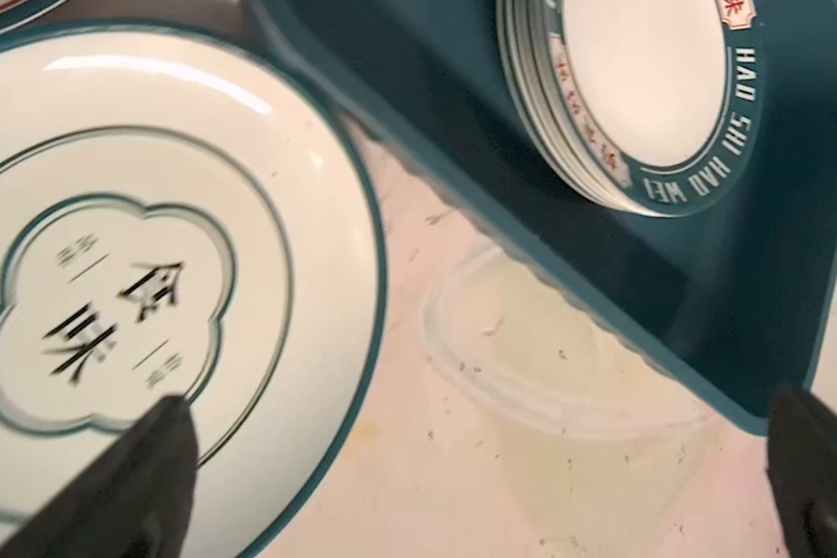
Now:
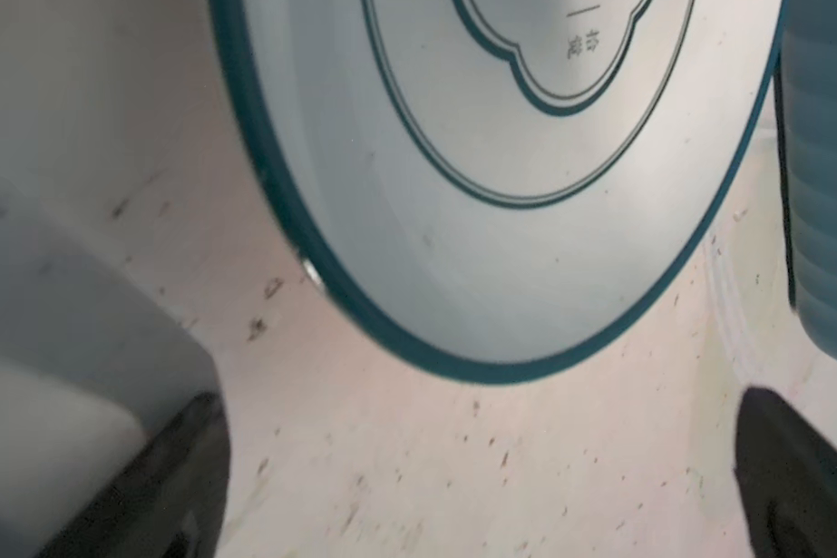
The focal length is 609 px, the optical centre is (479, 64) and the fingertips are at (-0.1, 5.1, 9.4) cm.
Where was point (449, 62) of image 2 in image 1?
[27, 463]
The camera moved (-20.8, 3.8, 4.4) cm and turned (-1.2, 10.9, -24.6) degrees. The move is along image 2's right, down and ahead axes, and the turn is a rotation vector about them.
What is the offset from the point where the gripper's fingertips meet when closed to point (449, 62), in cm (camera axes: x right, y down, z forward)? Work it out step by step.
In image 1: (27, 463)
Lens distortion: small
With the camera's turn undone = (27, 463) rotated by (1.2, -10.9, 24.6) degrees = (-338, 233)
Parallax in x = -338 - 449 = -787 px
Pixels from centre = -338 - 479 = -817 px
Depth = (focal length × move right - pixels from centre × move ahead) / parallax = (609 × (-20.8) - (-817) × 4.4) / (-787) = (-12667.2 - (-3594.8)) / (-787) = -9072.4 / (-787) = 11.5 cm
Right of the camera = (x - centre x) × depth / focal length = (449 - 479) × 11.5 / 609 = -0.6 cm
Down from the camera = (y - centre y) × depth / focal length = (62 - 64) × 11.5 / 609 = 0.0 cm
From the fingertips = (right, down, depth) - fingertips = (-0.6, 0.0, 11.5) - (-0.1, 5.1, 9.4) = (-0.5, -5.1, 2.1) cm
Between the fingers? no
